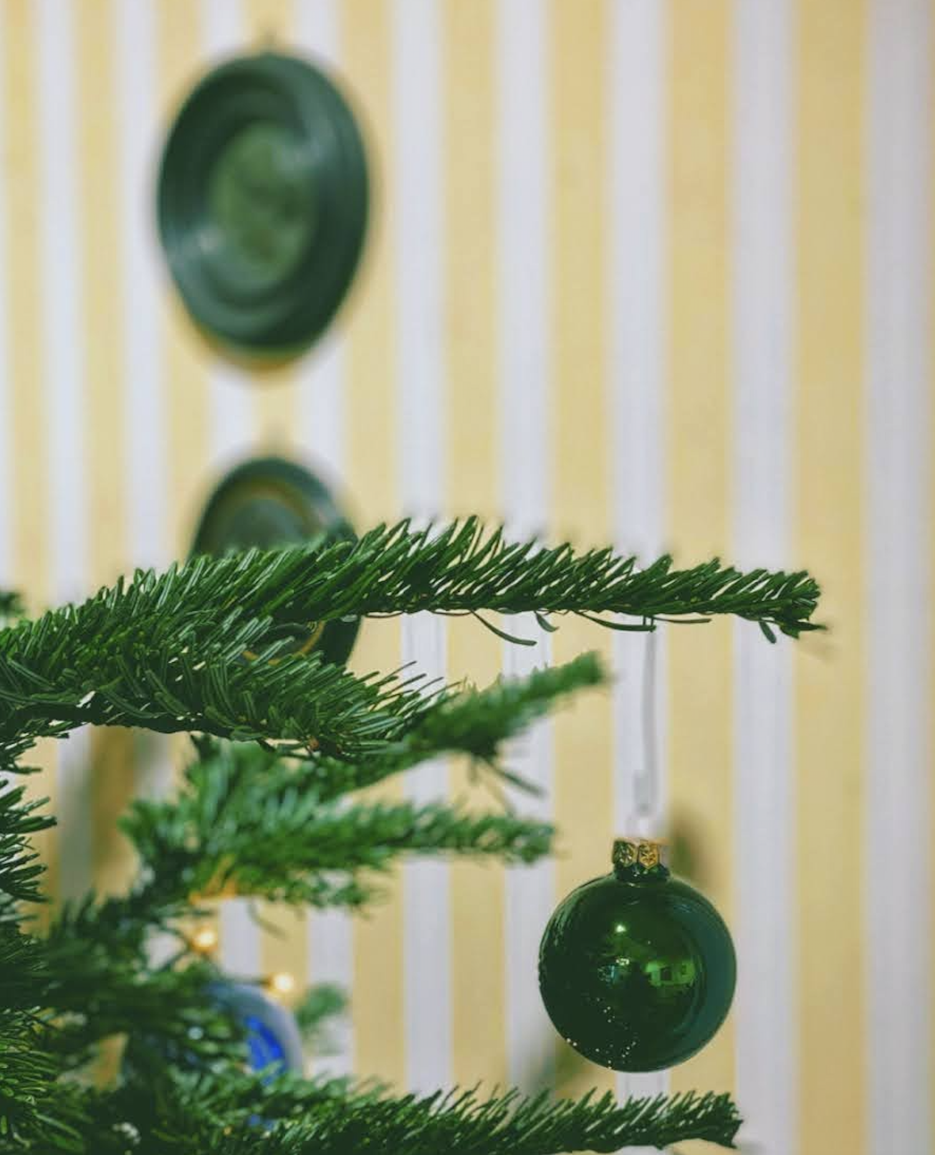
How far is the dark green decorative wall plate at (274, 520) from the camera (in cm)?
202.2
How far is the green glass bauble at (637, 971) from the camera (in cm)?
78.7
